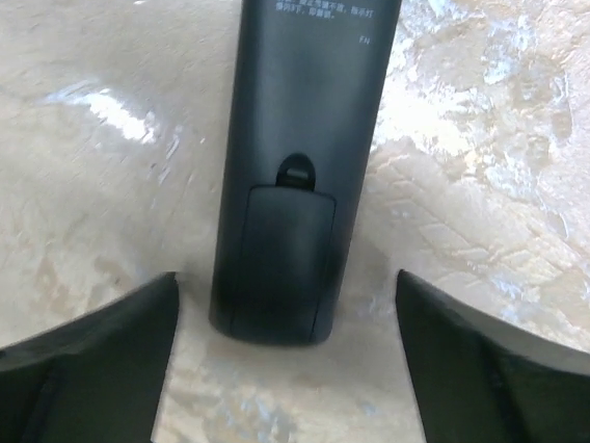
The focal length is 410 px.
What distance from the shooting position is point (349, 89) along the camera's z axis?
4.79 inches

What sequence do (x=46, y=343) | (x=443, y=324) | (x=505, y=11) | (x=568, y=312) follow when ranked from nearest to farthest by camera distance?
(x=46, y=343)
(x=443, y=324)
(x=505, y=11)
(x=568, y=312)

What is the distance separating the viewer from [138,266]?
0.508 ft

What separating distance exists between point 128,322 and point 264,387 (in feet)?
0.295

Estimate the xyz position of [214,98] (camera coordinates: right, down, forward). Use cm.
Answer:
(-2.7, -4.1, 13.7)

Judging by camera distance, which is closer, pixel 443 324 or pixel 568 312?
pixel 443 324

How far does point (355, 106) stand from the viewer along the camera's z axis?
124 mm

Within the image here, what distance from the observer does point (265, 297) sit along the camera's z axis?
137mm

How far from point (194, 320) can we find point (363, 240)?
0.074 m

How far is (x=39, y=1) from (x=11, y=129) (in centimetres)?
4.2

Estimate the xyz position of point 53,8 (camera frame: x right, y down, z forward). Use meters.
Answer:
(-0.076, -0.067, 0.128)

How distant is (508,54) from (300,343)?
120 mm

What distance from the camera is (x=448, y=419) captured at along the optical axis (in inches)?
3.92

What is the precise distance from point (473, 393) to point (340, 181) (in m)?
0.069

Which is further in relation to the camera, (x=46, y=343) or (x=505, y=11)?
(x=505, y=11)

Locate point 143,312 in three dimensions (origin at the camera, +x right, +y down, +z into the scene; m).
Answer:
(-0.042, 0.025, 0.112)

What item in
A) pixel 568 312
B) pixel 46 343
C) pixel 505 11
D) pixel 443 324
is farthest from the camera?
pixel 568 312

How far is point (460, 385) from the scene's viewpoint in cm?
9.2

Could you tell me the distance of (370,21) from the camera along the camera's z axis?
0.384 ft

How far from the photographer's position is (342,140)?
0.125 m

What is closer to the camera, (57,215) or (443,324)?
(443,324)

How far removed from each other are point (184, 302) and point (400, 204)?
9.1cm

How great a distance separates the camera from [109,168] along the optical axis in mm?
143
